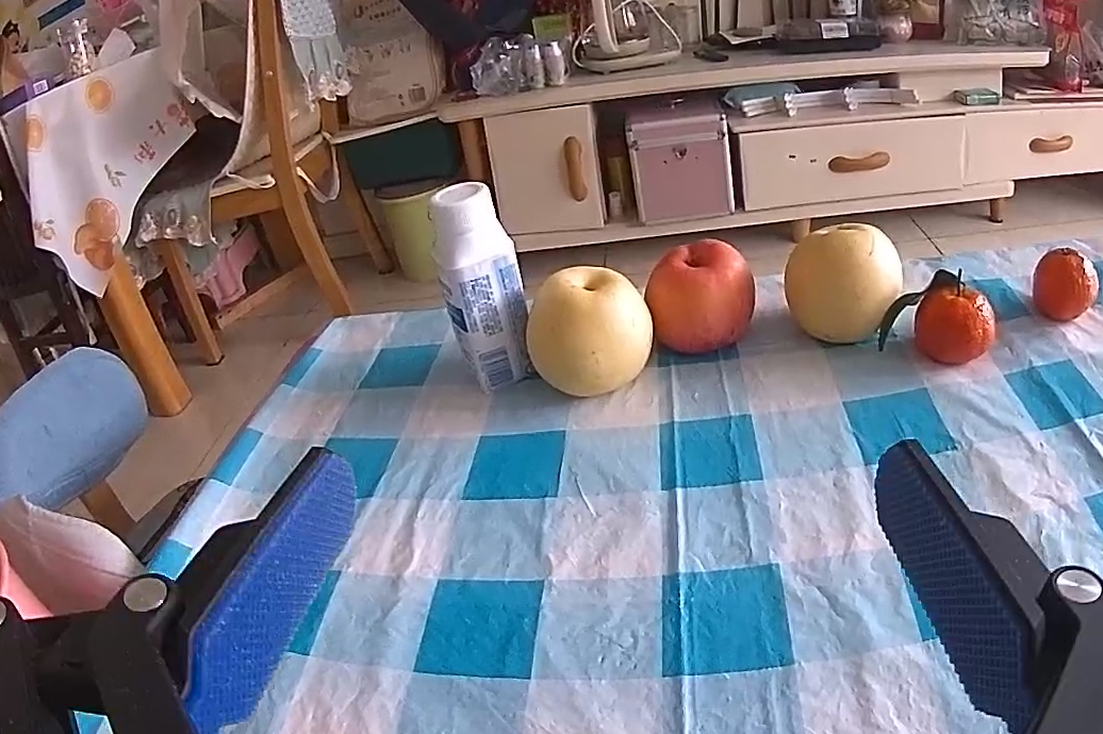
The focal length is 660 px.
Does the red apple sit sideways between the white plastic bottle at (481, 301) and the image's left edge?
Answer: No
If you numbered the red apple and the white plastic bottle at (481, 301) from right to left, which would get number 1: the white plastic bottle at (481, 301) or the red apple?
Answer: The red apple
